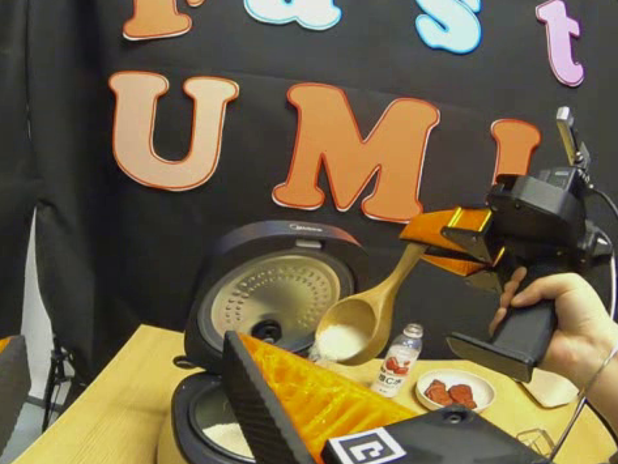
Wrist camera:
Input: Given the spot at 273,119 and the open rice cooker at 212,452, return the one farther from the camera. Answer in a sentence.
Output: Comparing the open rice cooker at 212,452 and the spot at 273,119, the more distant object is the spot at 273,119.
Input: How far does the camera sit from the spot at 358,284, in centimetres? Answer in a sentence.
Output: The spot at 358,284 lies at roughly 54 centimeters from the camera.
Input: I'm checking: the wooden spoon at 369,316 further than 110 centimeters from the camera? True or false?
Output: False.
